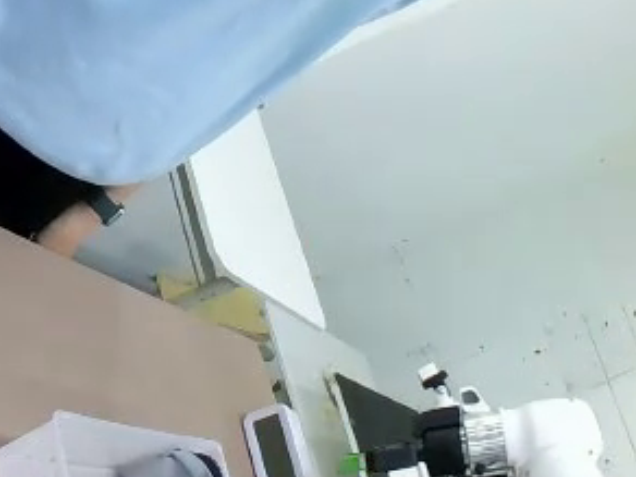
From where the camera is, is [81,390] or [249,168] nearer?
[81,390]

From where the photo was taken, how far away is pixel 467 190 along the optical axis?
3179mm

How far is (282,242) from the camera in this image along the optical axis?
1.595 m

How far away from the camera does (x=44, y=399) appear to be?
0.661 m

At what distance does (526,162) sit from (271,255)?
1881 millimetres

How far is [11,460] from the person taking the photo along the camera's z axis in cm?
56.2

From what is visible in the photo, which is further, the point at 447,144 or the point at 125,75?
the point at 447,144

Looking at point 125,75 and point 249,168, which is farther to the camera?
point 249,168

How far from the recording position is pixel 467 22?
2.308 m

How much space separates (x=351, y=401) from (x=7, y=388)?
1.356 metres

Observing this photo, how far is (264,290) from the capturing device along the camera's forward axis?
4.533 feet

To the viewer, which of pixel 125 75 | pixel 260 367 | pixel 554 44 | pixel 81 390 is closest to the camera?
pixel 125 75

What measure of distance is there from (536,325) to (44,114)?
110.71 inches

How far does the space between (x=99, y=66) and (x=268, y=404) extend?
26.29 inches

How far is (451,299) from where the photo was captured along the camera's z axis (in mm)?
3331

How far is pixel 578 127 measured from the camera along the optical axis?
2.958 m

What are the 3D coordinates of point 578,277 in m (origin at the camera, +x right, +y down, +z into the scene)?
(1.096, 0.158, 3.199)

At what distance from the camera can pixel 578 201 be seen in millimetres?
3318

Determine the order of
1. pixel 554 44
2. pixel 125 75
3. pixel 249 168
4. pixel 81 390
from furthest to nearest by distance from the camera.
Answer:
pixel 554 44 → pixel 249 168 → pixel 81 390 → pixel 125 75

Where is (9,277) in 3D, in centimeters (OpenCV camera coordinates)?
(-28.3, 3.4, 68.7)

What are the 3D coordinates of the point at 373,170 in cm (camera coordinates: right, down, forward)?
(20.5, -25.0, 290.3)

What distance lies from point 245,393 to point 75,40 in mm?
623

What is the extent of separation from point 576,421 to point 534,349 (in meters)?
2.289
